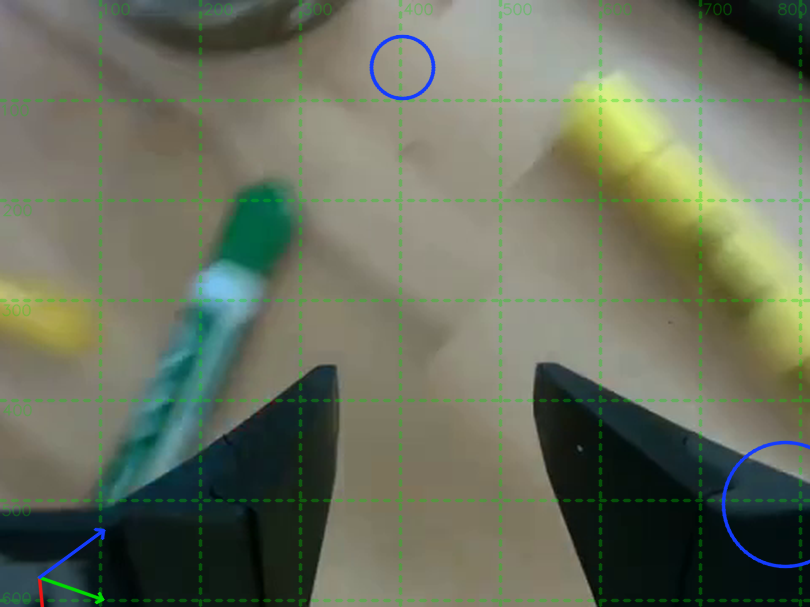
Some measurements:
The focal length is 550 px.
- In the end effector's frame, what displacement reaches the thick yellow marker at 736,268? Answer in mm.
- 77 mm right, 14 mm up and 38 mm forward
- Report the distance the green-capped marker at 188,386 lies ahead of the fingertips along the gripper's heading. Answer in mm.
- Approx. 26 mm
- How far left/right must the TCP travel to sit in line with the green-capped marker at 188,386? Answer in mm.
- 63 mm left
